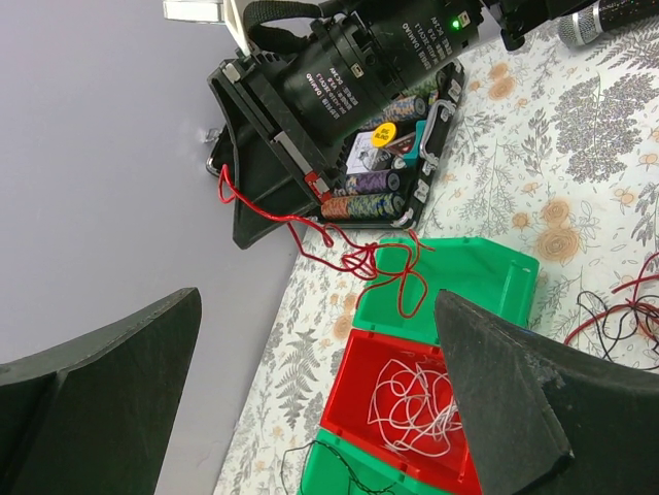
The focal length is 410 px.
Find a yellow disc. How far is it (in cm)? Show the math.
Position in the image: (384, 132)
Opposite edges: (372, 143), (395, 126)
Size in the image = sqrt((395 - 372)^2 + (143 - 126)^2) = 29 px
Physical size: about 4.9 cm
Depth = focal length * physical size / size in the image = 410 * 4.9 / 29 = 69.3 cm
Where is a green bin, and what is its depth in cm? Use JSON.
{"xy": [484, 278], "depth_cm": 48.2}
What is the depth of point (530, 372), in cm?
8.3
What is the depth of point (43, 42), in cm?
53.6
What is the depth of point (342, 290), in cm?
65.6
